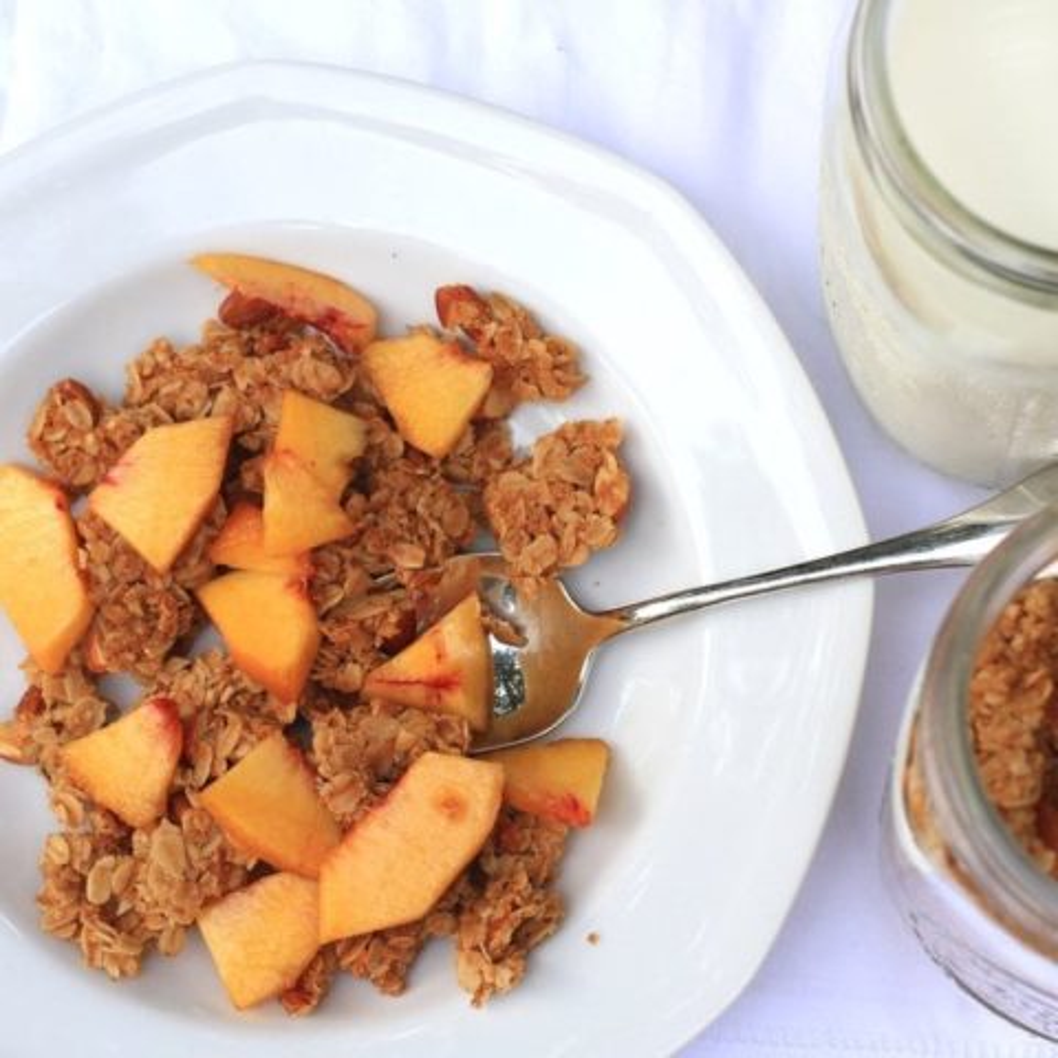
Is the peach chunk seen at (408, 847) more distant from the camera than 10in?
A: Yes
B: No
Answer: A
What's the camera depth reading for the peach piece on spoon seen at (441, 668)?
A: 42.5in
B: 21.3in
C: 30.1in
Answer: B
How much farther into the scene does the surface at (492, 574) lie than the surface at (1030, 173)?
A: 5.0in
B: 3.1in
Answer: B
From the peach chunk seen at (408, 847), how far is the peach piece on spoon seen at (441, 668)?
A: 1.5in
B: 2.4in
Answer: A
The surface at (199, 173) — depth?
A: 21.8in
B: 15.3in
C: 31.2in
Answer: A
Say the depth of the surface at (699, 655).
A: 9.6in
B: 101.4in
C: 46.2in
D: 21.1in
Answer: D
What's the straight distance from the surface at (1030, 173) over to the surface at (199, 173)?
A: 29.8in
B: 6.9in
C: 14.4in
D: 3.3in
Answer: B
